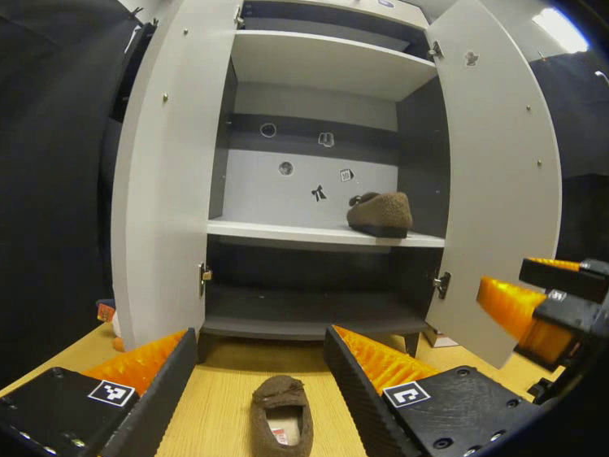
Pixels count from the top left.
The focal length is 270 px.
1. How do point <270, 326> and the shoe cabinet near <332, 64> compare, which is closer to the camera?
point <270, 326>
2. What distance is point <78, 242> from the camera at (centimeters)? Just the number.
62.8
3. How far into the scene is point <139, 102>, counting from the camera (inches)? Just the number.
5.8
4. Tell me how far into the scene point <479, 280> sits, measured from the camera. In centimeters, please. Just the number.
34.1
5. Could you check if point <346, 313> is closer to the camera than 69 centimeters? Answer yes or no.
yes
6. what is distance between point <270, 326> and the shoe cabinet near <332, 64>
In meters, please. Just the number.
0.671
